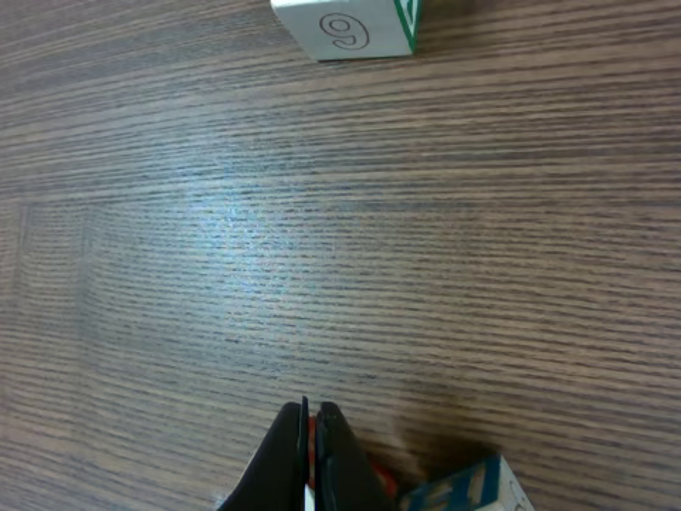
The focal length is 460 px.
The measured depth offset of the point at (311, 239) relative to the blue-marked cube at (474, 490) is 3.7 centimetres.
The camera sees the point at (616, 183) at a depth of 11.1 centimetres.
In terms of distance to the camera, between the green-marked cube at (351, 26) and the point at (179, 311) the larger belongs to the point at (179, 311).
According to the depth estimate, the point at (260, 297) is 13.9 centimetres from the camera.
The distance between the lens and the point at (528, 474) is 11.2 centimetres.
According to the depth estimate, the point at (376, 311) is 12.7 centimetres from the camera.
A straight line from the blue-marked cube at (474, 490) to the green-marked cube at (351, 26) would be 11.1 centimetres long.
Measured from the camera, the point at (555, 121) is 11.7 centimetres away.
